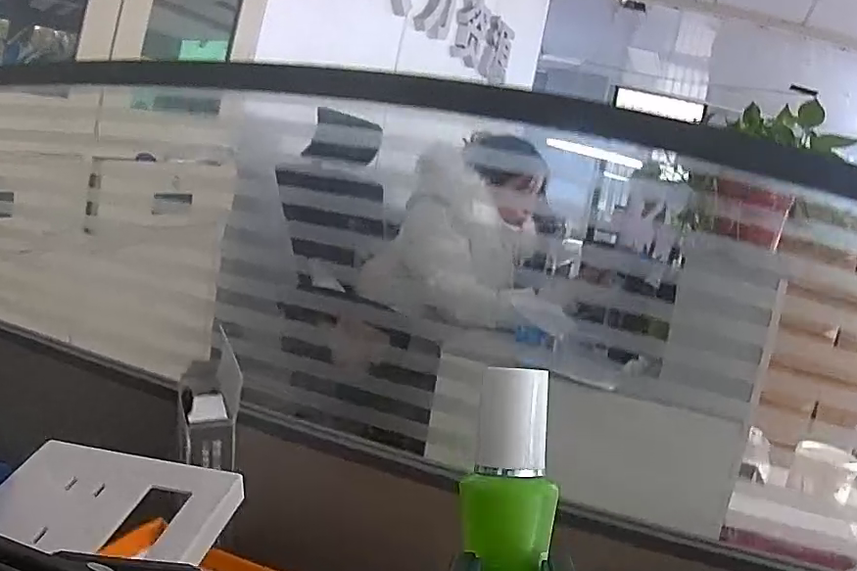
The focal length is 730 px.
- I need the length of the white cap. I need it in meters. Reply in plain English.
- Looks like 0.022 metres.
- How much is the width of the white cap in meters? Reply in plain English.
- Probably around 0.014 metres.
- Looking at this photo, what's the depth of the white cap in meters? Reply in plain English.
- Somewhere near 0.155 metres.
